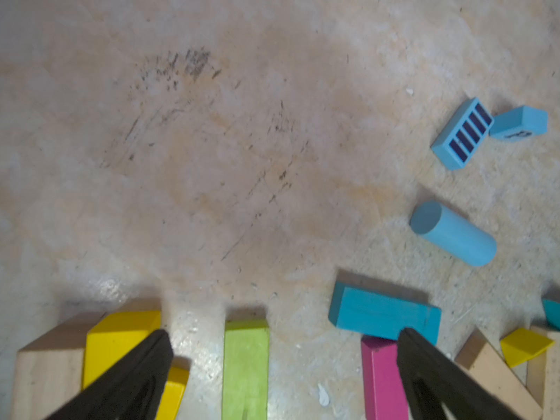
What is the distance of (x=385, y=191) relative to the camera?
0.199 m

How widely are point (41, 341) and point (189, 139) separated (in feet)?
0.438

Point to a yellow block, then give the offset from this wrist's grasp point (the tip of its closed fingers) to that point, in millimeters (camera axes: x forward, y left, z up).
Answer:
[117, 335], offset (31, 88, -13)

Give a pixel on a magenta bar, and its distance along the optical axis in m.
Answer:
(379, 370), 0.176 m

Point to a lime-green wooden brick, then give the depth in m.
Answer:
[246,364], 0.155 m

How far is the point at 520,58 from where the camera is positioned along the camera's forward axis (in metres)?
0.238

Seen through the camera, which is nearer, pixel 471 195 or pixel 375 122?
pixel 375 122

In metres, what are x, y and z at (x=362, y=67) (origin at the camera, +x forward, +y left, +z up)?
(0.197, -0.070, 0.112)

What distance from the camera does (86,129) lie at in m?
0.152

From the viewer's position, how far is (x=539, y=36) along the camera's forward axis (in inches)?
9.66

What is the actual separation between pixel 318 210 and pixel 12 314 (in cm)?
20.1

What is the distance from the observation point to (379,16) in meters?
0.202

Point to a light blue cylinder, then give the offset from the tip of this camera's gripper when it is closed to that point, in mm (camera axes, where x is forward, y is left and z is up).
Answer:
(451,232), offset (83, -129, 34)

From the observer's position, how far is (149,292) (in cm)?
15.7

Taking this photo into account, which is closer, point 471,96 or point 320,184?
point 320,184

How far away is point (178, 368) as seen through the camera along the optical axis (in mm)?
160

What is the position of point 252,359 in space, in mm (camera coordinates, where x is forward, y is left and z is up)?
(156, 18, -92)

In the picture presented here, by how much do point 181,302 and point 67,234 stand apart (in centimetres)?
8.0

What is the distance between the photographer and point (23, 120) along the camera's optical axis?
145mm

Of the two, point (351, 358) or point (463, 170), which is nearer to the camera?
point (351, 358)

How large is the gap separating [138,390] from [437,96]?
0.279 meters
